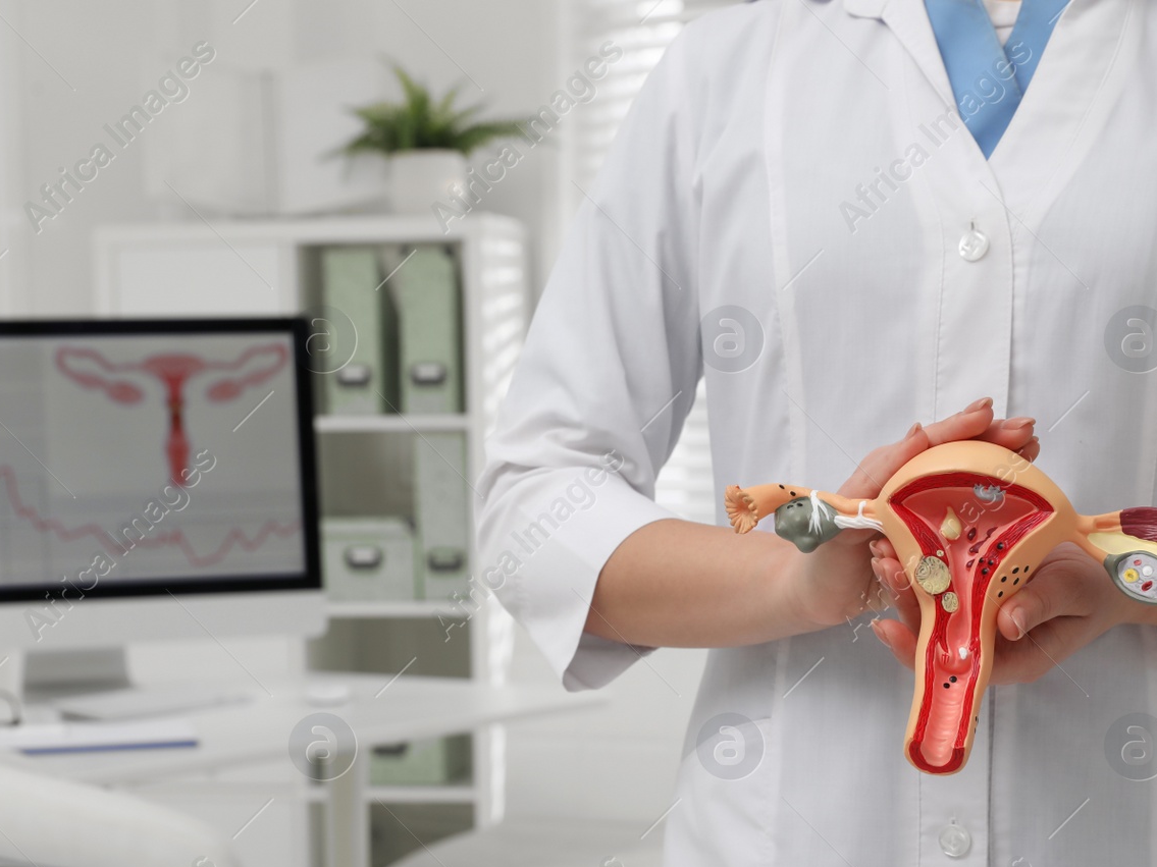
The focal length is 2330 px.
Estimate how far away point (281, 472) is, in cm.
321.7
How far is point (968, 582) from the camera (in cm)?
168.3
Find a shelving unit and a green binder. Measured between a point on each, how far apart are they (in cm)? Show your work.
Shelving unit: pixel (364, 439), depth ≈ 416.7 cm
Green binder: pixel (356, 334), depth ≈ 391.8 cm
Offset across the image ≈ 16.4 cm
Depth offset = 416.7 − 391.8 = 24.9 cm
Total distance = √(offset across the image² + depth offset²) = √(16.4² + 24.9²) = 29.8 cm
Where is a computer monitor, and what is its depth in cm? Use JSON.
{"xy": [75, 484], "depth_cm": 312.6}
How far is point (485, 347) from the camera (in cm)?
389.9
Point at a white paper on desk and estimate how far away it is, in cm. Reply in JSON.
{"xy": [84, 737], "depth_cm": 294.4}
